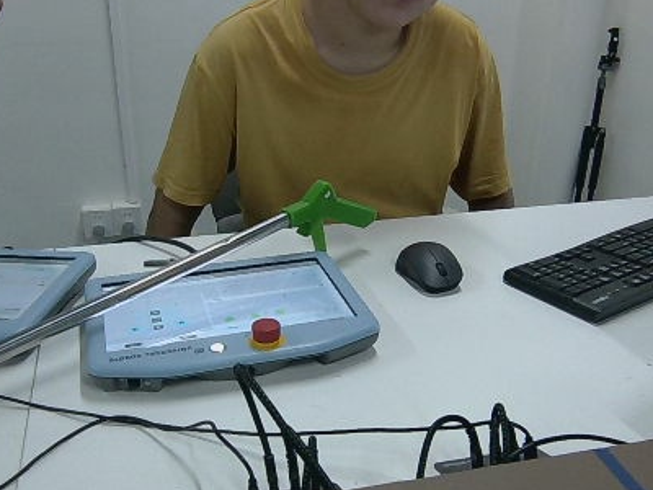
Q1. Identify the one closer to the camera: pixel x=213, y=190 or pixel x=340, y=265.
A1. Pixel x=340, y=265

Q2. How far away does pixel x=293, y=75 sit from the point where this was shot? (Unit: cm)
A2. About 106.0 cm

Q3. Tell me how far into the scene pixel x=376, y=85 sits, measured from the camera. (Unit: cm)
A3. About 107.7 cm

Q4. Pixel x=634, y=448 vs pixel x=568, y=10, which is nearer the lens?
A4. Pixel x=634, y=448

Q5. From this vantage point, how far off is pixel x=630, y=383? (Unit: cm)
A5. About 73.0 cm

